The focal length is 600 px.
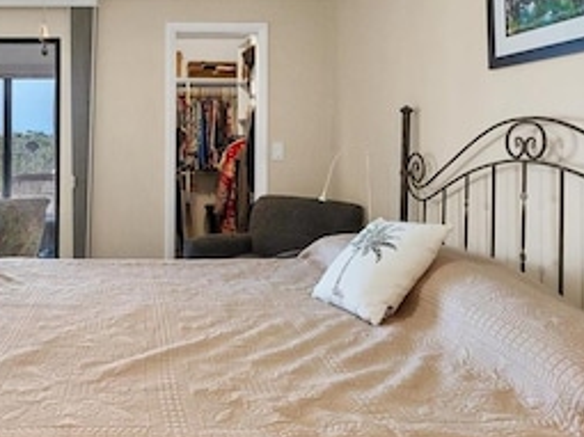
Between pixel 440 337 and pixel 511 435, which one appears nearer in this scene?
pixel 511 435

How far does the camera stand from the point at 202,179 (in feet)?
17.6

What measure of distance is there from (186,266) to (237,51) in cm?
326

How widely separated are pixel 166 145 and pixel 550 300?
281 cm

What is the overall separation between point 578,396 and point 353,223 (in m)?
2.37

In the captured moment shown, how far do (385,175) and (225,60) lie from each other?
2.57m

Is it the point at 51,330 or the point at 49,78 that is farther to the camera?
the point at 49,78

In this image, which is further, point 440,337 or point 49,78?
point 49,78

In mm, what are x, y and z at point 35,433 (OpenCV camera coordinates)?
(-528, 435, 1235)

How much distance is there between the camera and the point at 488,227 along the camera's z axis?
261 centimetres

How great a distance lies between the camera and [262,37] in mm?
4152

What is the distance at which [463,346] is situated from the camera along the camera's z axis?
185 cm

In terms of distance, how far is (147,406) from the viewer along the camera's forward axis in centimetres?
142

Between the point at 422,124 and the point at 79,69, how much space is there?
2271 mm

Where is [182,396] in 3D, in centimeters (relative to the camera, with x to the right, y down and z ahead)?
(-27, 41, 149)

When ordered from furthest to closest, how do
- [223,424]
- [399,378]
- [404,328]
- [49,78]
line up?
[49,78] > [404,328] > [399,378] > [223,424]

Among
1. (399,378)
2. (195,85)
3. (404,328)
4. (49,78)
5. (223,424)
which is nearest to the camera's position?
(223,424)

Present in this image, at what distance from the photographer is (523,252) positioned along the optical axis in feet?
7.85

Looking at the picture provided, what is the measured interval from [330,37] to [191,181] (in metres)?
1.84

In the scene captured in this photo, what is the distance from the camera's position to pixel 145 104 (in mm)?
4062

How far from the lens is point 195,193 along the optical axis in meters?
5.35

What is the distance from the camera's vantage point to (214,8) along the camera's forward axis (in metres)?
4.05

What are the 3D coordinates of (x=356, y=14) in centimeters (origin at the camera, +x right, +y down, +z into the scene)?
(38, -128, 379)
